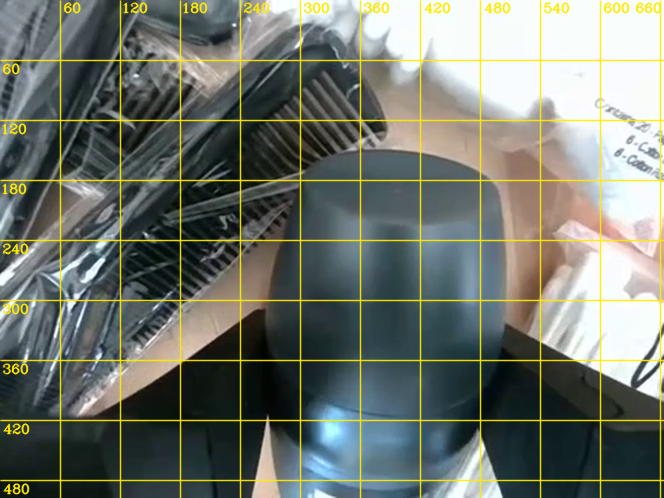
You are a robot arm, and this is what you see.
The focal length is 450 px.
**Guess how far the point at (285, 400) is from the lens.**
Roughly 0.081m.

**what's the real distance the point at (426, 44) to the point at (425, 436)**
Roughly 0.067m.

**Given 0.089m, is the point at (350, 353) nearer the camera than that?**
Yes.

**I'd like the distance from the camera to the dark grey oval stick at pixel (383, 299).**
Roughly 0.067m.

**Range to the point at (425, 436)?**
Roughly 0.074m.

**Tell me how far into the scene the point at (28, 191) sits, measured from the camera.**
Roughly 0.090m.

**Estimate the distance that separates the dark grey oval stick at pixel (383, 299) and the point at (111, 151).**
Roughly 0.064m.

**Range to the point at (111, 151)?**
Roughly 0.091m.

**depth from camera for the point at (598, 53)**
Roughly 0.079m.

